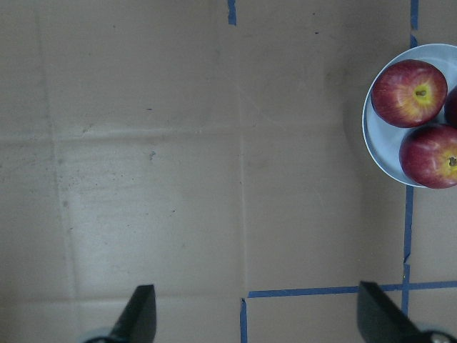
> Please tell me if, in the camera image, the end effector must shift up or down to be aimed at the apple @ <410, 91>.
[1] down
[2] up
2
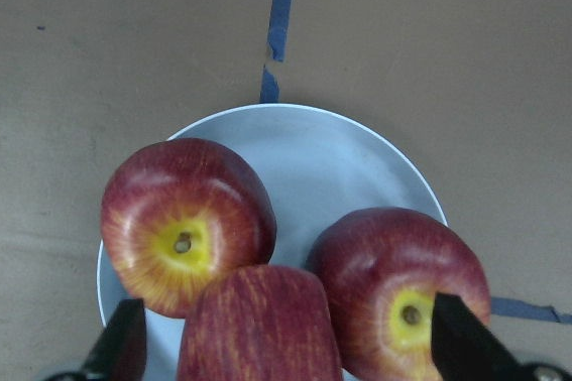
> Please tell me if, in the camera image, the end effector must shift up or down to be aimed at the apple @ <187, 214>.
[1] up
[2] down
1
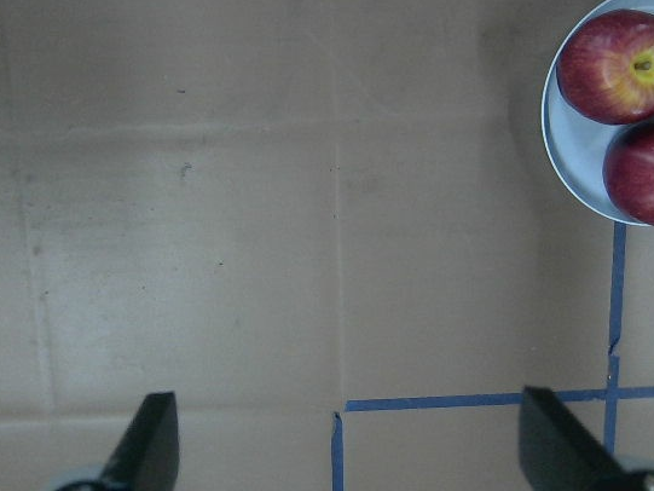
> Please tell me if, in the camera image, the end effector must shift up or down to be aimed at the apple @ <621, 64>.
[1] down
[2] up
2
